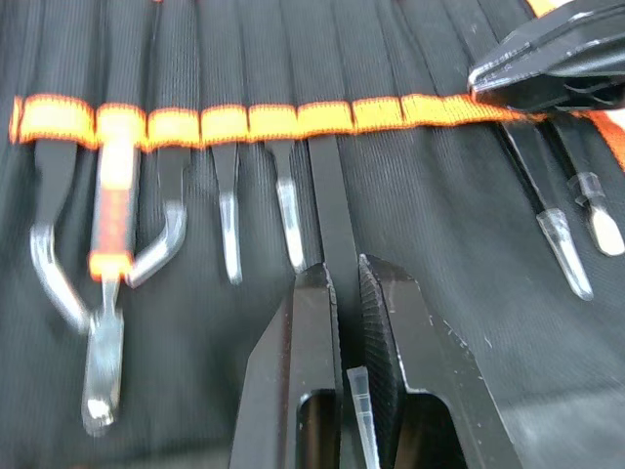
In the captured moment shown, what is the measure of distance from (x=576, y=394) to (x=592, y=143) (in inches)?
3.28

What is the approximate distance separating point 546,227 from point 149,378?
0.121 metres

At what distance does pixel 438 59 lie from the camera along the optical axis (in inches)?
5.55

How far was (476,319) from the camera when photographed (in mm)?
105

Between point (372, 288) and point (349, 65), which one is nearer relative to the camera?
point (372, 288)

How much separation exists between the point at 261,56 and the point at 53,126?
68 mm

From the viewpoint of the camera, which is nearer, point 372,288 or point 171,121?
point 372,288

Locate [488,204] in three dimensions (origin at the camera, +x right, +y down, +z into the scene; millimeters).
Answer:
(56, -9, 122)

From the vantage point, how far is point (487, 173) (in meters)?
0.126

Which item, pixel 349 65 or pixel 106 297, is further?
pixel 349 65

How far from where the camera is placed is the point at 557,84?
0.113 meters

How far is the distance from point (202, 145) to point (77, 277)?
50 mm

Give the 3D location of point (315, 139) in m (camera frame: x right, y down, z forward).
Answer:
(0.001, -0.030, 0.121)

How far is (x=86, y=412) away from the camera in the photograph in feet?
0.284

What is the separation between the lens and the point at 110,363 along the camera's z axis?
0.090m

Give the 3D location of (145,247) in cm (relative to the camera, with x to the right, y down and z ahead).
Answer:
(-4.4, 0.4, 10.2)

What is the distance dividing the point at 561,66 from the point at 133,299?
0.441 ft

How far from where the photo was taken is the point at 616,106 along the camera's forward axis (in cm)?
11.8

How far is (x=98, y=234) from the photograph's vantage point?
0.327 ft

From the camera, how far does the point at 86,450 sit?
8.4 centimetres

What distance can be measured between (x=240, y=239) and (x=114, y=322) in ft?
0.124
